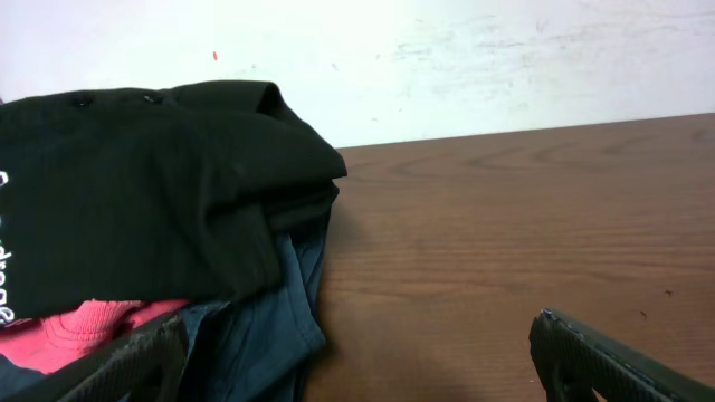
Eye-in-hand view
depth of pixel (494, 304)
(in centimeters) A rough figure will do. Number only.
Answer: 30
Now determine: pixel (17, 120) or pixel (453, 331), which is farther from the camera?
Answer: pixel (453, 331)
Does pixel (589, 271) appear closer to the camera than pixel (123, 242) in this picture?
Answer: No.
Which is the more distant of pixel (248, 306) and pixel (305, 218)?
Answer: pixel (305, 218)
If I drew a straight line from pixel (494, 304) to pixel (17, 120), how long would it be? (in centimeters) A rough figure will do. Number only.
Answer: 35
